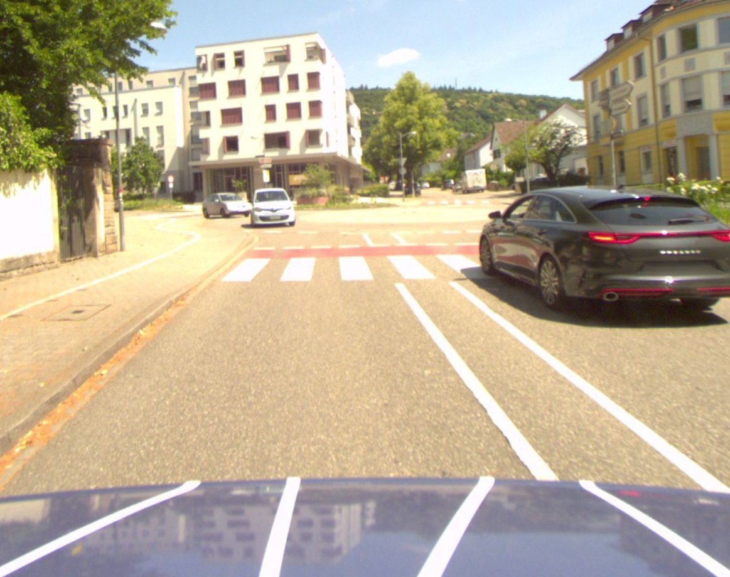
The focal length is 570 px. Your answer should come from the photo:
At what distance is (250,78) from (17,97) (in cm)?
4764

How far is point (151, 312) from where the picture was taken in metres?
7.21

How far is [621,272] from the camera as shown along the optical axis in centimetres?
576

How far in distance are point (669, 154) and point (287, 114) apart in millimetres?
33060

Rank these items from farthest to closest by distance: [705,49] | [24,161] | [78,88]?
[705,49]
[78,88]
[24,161]

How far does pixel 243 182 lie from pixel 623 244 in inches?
2070

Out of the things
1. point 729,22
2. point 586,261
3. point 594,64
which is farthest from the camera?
point 594,64

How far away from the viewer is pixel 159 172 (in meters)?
58.2

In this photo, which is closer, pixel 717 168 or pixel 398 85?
pixel 717 168

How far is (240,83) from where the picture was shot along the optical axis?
181 ft

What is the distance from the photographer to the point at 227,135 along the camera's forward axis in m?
56.1

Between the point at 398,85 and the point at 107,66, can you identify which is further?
the point at 398,85

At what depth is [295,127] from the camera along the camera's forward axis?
55328mm

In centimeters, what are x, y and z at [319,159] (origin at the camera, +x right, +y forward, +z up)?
(-488, 5555, 1282)

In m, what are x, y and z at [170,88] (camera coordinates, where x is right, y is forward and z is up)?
(-23.21, 62.35, 23.34)

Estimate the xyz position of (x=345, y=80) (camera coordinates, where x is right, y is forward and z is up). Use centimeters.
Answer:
(-284, 7146, 2690)

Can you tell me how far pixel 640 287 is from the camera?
570cm

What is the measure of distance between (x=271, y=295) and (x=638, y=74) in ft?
136

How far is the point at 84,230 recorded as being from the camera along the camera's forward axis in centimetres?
1260

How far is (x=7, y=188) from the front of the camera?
9.10 metres

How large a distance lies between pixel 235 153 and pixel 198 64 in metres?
10.6

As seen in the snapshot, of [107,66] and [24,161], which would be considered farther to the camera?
[107,66]

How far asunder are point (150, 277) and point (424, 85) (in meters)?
54.5
